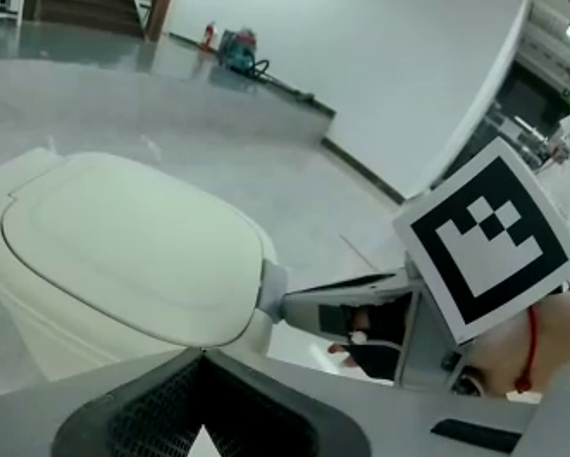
Q: Which one is less deep in the scene, the point at (391, 206) or the point at (214, 30)?
A: That's the point at (391, 206).
Q: Give an estimate of the distance between the point at (391, 206) and the point at (214, 30). [mm]
A: That's roughly 3457 millimetres.
Q: From the camera, how far is the point at (7, 114)? [mm]
A: I'd estimate 620 millimetres.
Q: I'd like to know the distance between the point at (333, 178) and the point at (66, 256). [mm]
A: It's about 2033 millimetres.
Q: Give me the depth of the point at (345, 311). [mm]
A: Somewhere near 169 millimetres.
Q: Could you estimate how far the point at (80, 45) is from the camera? [mm]
A: 1009 millimetres, roughly.
Q: Estimate the distance from the camera to the point at (333, 178). [mm]
A: 2063 millimetres or so.
Q: Quick one: depth of the point at (66, 256)? [mm]
A: Approximately 141 millimetres.
